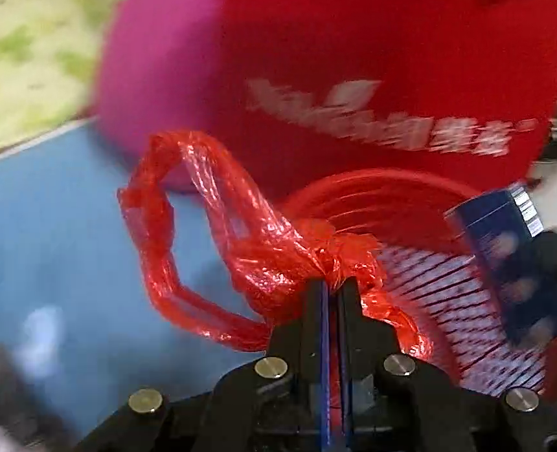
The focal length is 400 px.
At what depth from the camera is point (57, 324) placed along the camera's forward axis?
1.135ft

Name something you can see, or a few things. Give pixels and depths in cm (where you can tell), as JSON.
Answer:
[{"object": "red plastic bag", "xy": [222, 235], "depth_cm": 13.9}, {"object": "red mesh basket", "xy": [429, 260]}, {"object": "red paper bag", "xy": [377, 53], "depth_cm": 28.0}]

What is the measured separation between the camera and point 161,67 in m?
0.446

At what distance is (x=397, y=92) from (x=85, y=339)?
1.169ft

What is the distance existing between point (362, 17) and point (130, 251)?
339 mm

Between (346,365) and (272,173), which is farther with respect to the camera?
(272,173)

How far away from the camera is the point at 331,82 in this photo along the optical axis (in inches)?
12.31

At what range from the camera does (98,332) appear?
345 millimetres

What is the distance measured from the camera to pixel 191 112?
45.5 cm

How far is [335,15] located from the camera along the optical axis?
270 mm

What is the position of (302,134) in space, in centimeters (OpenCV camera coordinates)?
(2.2, -8.5, 36.3)

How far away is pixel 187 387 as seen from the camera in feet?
1.032

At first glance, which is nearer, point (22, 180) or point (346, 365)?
point (346, 365)

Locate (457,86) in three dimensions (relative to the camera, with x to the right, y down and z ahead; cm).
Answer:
(14.5, -11.3, 28.7)

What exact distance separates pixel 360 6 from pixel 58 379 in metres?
0.403

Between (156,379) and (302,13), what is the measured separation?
0.327 m

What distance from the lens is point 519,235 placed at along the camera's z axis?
0.494ft

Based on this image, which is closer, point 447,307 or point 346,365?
point 346,365
